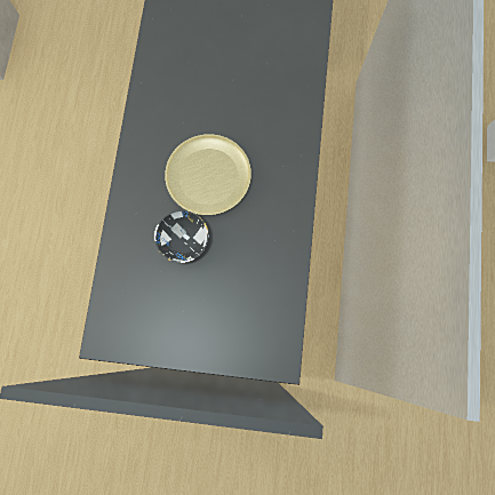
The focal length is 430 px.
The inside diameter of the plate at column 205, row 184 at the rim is 0.199 m.
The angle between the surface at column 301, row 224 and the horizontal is 0°.
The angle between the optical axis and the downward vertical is 14°.
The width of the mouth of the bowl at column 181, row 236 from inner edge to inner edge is 0.118 m.
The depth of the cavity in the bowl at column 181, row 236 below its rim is 0.035 m.
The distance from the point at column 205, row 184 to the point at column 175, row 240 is 0.156 m.
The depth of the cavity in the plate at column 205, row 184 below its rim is 0.014 m.
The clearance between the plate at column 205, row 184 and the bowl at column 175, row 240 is 0.011 m.
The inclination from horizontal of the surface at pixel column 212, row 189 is 0°.
